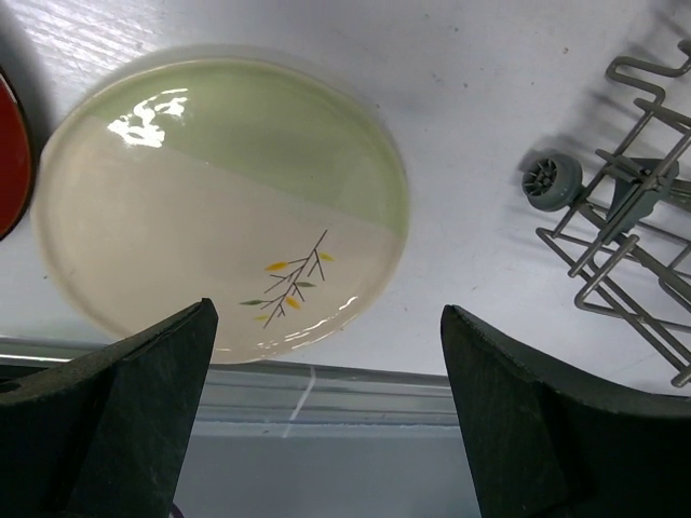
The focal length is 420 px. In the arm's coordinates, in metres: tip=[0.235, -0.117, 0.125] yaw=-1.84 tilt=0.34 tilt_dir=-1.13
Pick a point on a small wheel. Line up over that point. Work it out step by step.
Small wheel: pixel (553, 178)
Going straight down, the gripper lands at: (283, 174)
Gap right in the image ≈ 0.156 m
Gap up in the image ≈ -0.009 m
Image right, in the arm's axes = (cos(yaw), sin(yaw)) = (cos(-1.84), sin(-1.84)) = (-0.266, -0.964)
Image up, in the arm's axes = (-sin(yaw), cos(yaw)) = (0.964, -0.266)
Move = gap right × image right + gap up × image up = 0.156 × (-0.266, -0.964) + (-0.009) × (0.964, -0.266) = (-0.050, -0.148) m
Target = tip + move = (0.235, -0.117) + (-0.050, -0.148) = (0.185, -0.265) m
Distance to move = √((-0.050)² + (-0.148)²) = 0.156 m
Already lined up (within 0.02 m)? 0.156 ≥ 0.02, so no
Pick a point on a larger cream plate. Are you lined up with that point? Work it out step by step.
Larger cream plate: pixel (233, 182)
Going straight down, the gripper lands at: (283, 174)
Gap right in the image ≈ -0.027 m
Gap up in the image ≈ -0.002 m
Image right, in the arm's axes = (cos(yaw), sin(yaw)) = (cos(-1.84), sin(-1.84)) = (-0.266, -0.964)
Image up, in the arm's axes = (-sin(yaw), cos(yaw)) = (0.964, -0.266)
Move = gap right × image right + gap up × image up = -0.027 × (-0.266, -0.964) + (-0.002) × (0.964, -0.266) = (0.005, 0.027) m
Target = tip + move = (0.235, -0.117) + (0.005, 0.027) = (0.240, -0.090) m
Distance to move = √(0.005² + 0.027²) = 0.027 m
Lined up (within 0.02 m)? 0.027 ≥ 0.02, so no
